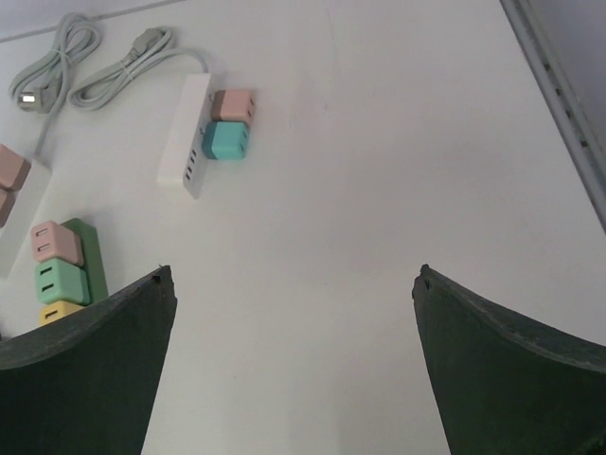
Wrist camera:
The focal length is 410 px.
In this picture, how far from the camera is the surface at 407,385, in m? Around 0.367 m.
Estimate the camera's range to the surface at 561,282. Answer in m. Around 0.381 m.
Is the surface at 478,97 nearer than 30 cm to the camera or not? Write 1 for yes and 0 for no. 0
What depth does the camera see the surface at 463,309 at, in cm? Around 10.5 cm.
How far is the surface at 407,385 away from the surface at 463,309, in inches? Around 11.6 in.
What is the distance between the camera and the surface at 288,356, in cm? Around 39.3 cm.
